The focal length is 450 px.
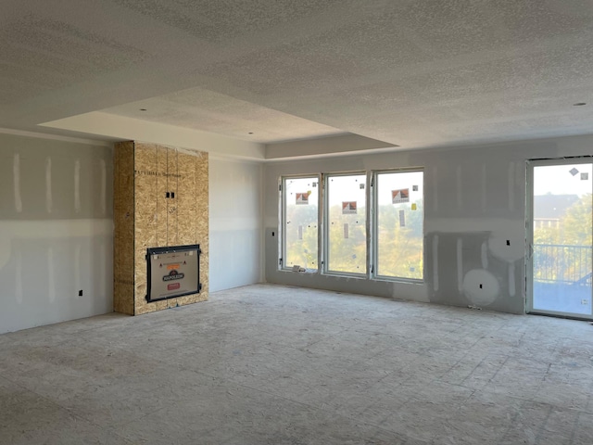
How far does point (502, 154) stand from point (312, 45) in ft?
16.1

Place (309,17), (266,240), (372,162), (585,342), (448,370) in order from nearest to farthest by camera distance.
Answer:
(309,17) → (448,370) → (585,342) → (372,162) → (266,240)

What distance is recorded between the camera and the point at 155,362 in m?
4.45

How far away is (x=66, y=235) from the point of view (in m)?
6.16

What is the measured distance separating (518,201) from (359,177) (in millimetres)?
2766

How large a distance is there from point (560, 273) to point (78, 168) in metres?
6.99

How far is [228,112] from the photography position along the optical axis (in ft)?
19.4

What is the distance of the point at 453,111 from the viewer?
468 centimetres

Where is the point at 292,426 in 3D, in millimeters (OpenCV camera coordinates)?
(-29, 1434, 3133)

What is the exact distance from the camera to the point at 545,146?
20.9 ft

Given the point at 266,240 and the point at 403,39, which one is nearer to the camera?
the point at 403,39

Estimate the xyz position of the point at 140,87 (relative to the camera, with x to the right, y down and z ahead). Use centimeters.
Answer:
(-130, -113, 373)

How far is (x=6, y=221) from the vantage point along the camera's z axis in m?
5.57

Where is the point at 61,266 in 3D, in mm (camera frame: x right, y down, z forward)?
(-3221, 603, 6121)

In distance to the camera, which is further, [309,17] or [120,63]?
[120,63]

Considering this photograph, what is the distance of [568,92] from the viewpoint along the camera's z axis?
12.9 feet

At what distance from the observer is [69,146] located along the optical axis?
6184 mm

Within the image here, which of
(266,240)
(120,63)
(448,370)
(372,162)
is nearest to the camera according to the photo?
(120,63)

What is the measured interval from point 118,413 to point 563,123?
5589 millimetres

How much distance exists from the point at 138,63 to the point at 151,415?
8.37 ft

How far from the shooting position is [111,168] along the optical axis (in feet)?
21.9

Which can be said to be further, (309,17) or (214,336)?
(214,336)

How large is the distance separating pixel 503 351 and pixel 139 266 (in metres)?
4.88
